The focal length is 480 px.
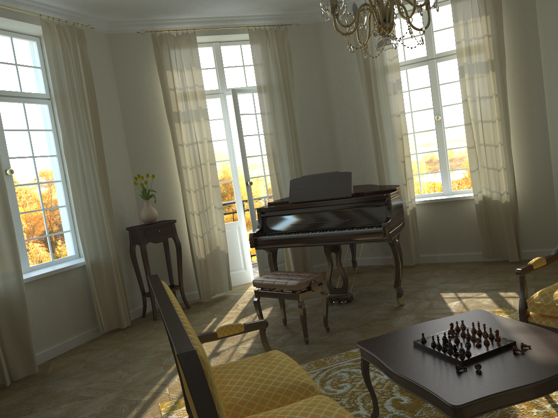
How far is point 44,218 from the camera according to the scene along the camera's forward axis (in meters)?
5.28

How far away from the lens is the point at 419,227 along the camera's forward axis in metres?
6.54

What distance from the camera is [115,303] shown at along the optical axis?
5.44 metres

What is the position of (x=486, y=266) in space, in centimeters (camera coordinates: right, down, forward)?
(255, 71, 593)

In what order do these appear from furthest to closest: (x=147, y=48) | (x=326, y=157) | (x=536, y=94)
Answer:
(x=326, y=157) → (x=147, y=48) → (x=536, y=94)

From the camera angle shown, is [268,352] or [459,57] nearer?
[268,352]

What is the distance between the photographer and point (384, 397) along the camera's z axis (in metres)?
3.09

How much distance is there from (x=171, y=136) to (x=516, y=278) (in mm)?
4329

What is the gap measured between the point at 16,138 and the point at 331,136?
3969 millimetres

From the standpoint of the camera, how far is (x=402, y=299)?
16.1 ft

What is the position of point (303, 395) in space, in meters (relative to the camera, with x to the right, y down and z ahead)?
(0.11, 0.84, 2.17)

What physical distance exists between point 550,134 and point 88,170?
531 cm

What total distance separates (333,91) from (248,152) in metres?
1.49

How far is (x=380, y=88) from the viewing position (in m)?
6.37

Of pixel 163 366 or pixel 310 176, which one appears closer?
pixel 163 366

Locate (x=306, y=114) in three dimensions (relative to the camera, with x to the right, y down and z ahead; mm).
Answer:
(386, -1334, 6777)

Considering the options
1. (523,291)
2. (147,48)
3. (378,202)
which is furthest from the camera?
(147,48)

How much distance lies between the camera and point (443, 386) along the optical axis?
2141 millimetres

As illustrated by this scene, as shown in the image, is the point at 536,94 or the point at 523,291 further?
the point at 536,94

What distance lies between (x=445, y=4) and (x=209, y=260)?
4533 millimetres

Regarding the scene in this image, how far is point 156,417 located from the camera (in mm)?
3292

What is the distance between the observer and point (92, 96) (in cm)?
540

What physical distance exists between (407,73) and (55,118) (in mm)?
4530
